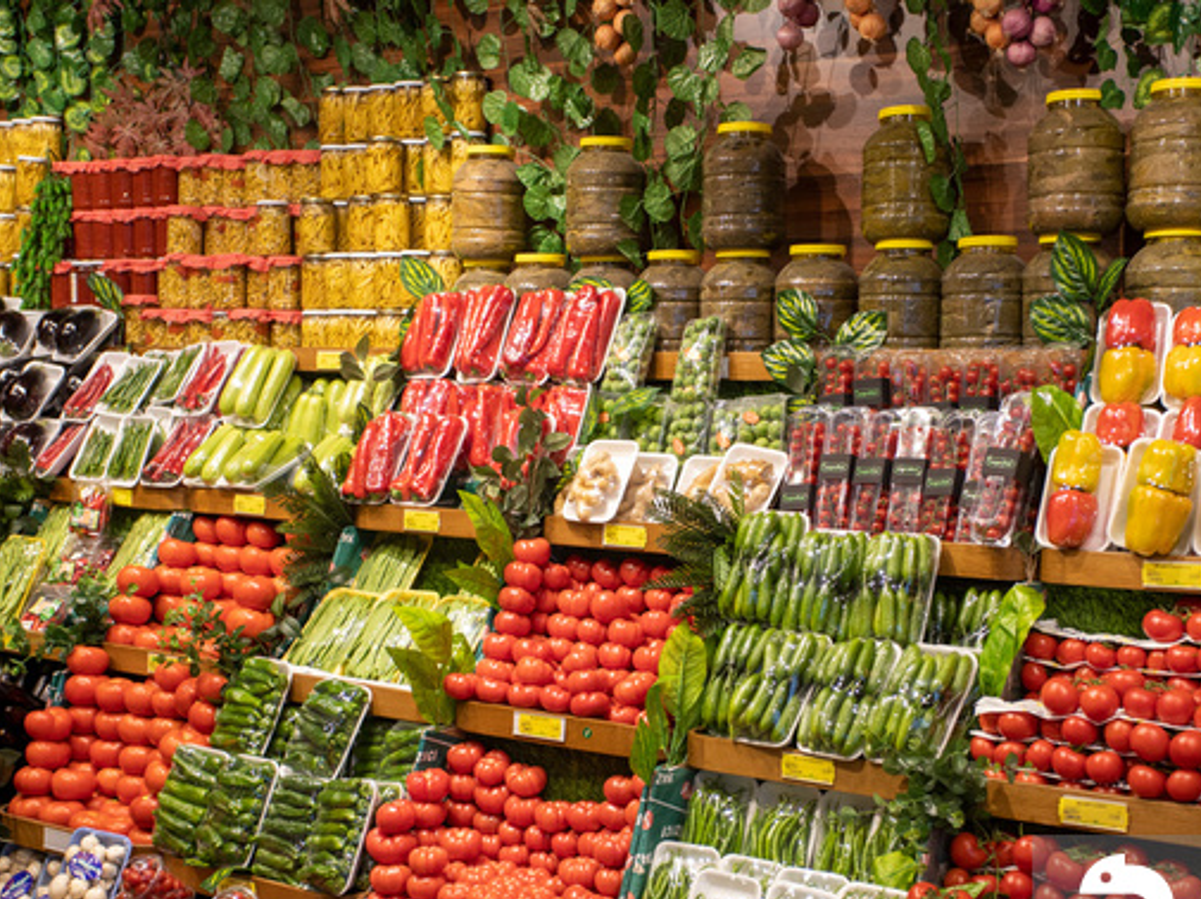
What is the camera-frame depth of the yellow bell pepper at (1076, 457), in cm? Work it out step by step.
Edges: (1076, 430), (1076, 489)
Real size across the line of sight ~ 13.0 cm
Apparent size = 489 - 430 = 59 px
Focal length ~ 1470 px
Distance = focal length * real size / apparent size = 1470 * 13.0 / 59 = 323.9 cm
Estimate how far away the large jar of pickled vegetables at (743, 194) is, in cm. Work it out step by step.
Edges: (743, 121), (743, 249)
Real size across the line of sight ~ 37.9 cm
Apparent size = 249 - 121 = 128 px
Distance = focal length * real size / apparent size = 1470 * 37.9 / 128 = 435.3 cm
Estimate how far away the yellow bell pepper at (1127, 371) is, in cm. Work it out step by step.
Edges: (1098, 375), (1157, 375)
Real size across the line of sight ~ 13.8 cm
Apparent size = 1157 - 1098 = 59 px
Distance = focal length * real size / apparent size = 1470 * 13.8 / 59 = 343.8 cm
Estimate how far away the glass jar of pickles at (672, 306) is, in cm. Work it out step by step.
Edges: (654, 249), (676, 350)
Real size across the line of sight ~ 31.5 cm
Apparent size = sqrt((676 - 654)**2 + (350 - 249)**2) = 103 px
Distance = focal length * real size / apparent size = 1470 * 31.5 / 103 = 449.6 cm
